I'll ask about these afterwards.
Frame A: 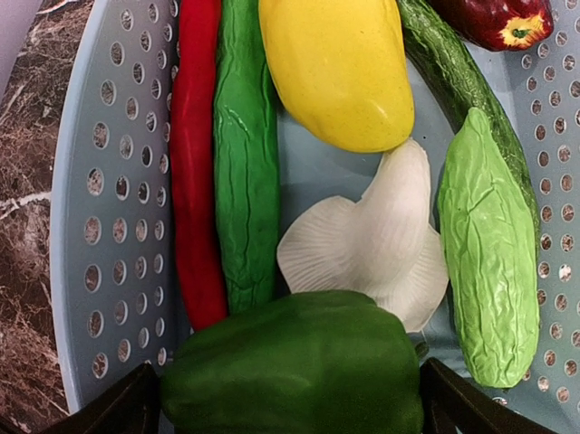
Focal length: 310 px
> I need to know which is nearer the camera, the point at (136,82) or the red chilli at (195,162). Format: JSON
{"value": "point at (136,82)"}
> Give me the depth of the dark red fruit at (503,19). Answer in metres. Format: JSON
{"value_m": 0.094}
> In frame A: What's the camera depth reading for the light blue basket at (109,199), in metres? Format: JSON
{"value_m": 0.091}
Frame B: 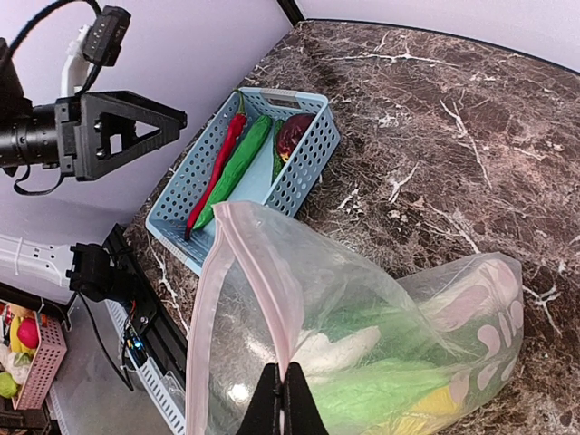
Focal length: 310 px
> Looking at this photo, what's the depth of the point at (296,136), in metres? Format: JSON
{"value_m": 0.426}
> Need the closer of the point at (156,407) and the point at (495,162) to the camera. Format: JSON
{"value": "point at (495,162)"}
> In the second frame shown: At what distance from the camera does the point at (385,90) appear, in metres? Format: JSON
{"value_m": 0.469}
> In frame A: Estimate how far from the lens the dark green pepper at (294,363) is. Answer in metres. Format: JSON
{"value_m": 0.075}
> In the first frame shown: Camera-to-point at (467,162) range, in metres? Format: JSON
{"value_m": 0.109}
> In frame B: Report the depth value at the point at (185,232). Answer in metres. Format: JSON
{"value_m": 0.522}
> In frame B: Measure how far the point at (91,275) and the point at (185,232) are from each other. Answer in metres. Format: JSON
{"value_m": 0.180}
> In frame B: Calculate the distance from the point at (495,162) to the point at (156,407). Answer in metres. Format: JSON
{"value_m": 0.622}
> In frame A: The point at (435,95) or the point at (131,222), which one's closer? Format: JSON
{"value": "point at (131,222)"}
